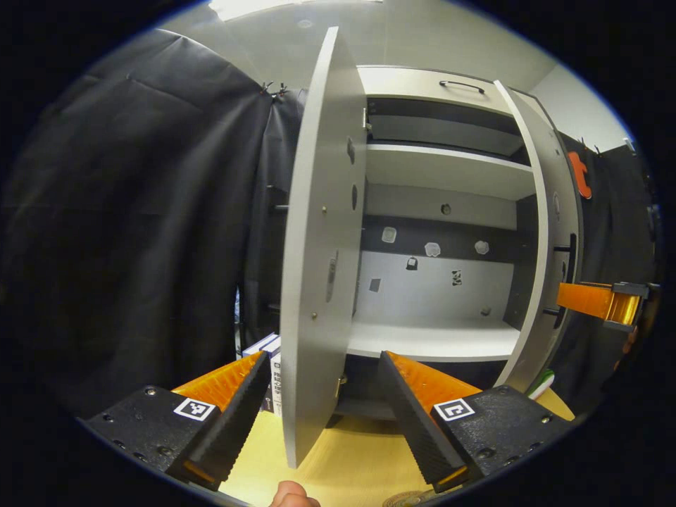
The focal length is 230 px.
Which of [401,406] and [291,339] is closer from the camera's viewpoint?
[401,406]

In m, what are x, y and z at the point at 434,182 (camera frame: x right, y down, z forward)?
(0.264, -0.219, 0.549)

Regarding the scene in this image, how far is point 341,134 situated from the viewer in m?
0.196

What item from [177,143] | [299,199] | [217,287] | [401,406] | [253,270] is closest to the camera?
[401,406]

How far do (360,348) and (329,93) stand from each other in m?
0.433

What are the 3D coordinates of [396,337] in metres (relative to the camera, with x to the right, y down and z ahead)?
(0.132, 0.211, 0.456)

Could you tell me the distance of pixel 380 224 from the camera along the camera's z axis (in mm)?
654

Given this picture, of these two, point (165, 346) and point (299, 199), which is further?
point (165, 346)

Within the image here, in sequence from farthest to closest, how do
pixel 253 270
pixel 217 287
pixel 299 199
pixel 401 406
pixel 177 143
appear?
pixel 253 270 > pixel 217 287 > pixel 177 143 > pixel 299 199 > pixel 401 406

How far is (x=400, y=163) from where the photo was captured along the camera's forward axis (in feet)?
1.491

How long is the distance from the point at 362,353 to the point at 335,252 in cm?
27.0

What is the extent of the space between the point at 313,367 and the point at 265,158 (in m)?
0.770

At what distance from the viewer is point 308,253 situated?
0.472 ft

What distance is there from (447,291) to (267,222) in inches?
24.44

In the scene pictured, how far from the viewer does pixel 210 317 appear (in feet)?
1.884

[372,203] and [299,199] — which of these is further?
[372,203]

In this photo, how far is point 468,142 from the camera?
0.512 m

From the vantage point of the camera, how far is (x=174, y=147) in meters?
0.408

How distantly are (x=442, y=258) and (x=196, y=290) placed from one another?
0.708 meters

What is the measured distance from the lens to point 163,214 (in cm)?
42.3

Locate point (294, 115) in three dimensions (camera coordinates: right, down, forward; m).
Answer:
(-0.165, -0.635, 0.736)

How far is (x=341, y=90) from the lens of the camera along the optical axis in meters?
0.180

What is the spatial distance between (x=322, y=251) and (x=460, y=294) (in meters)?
0.578
